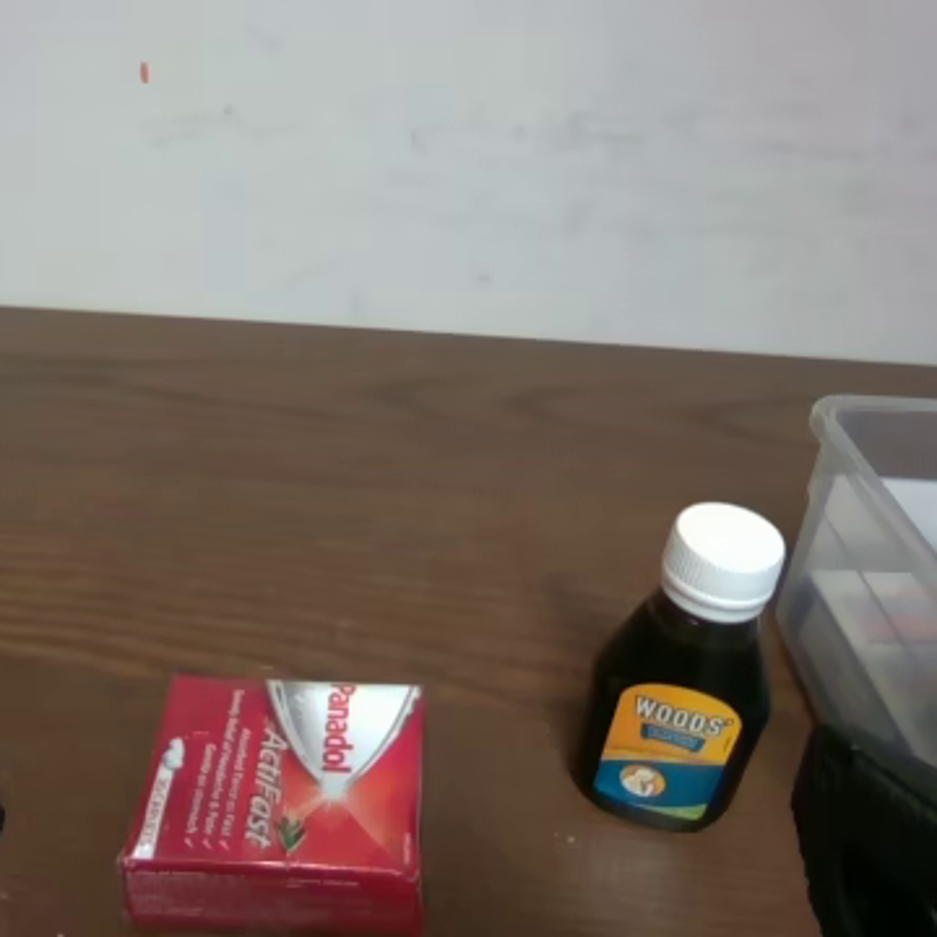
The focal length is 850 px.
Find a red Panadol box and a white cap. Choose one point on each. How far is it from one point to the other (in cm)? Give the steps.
Red Panadol box: at (279, 800), depth ≈ 24.9 cm
White cap: at (724, 560), depth ≈ 22.7 cm
Offset in the image plane ≈ 14.2 cm
Depth offset = 24.9 − 22.7 = 2.2 cm
Total distance = √(offset in the image plane² + depth offset²) = √(14.2² + 2.2²) = 14.4 cm
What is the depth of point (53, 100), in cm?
55.9
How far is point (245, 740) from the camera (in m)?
0.266
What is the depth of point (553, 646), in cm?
35.2
